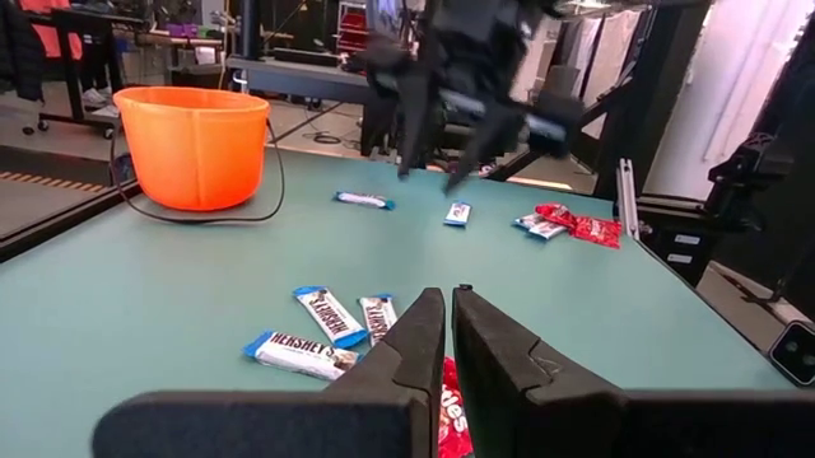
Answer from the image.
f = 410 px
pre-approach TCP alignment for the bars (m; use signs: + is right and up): (-0.077, -0.134)
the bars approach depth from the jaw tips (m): 0.214
